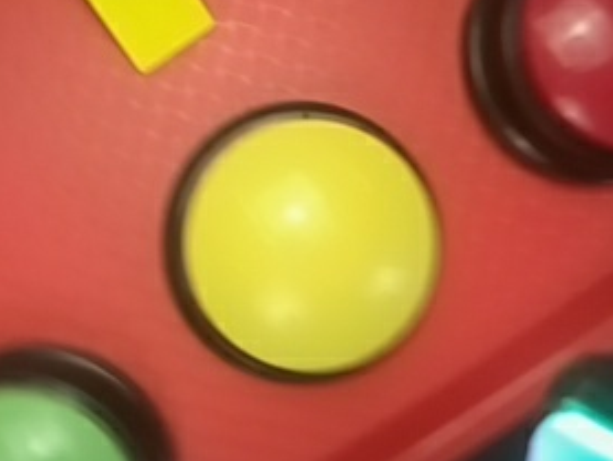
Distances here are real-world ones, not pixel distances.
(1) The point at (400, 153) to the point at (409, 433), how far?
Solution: 9.1 cm
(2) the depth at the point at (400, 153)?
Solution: 22.9 cm
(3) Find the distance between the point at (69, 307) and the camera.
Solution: 23.3 cm
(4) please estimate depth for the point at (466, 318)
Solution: 24.8 cm
